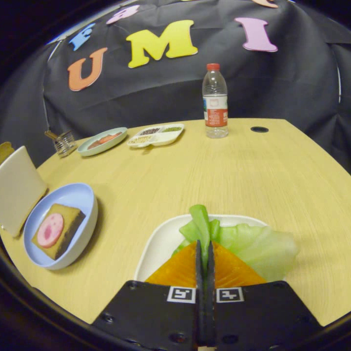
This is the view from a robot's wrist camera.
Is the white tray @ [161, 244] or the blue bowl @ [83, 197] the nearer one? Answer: white tray
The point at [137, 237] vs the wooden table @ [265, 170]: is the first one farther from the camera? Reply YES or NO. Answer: NO
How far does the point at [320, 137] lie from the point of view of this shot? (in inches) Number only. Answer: 21.3
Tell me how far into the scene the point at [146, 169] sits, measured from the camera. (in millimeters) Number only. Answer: 345
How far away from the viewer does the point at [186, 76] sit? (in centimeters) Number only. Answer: 59.2
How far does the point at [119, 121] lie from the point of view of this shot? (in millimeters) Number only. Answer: 807
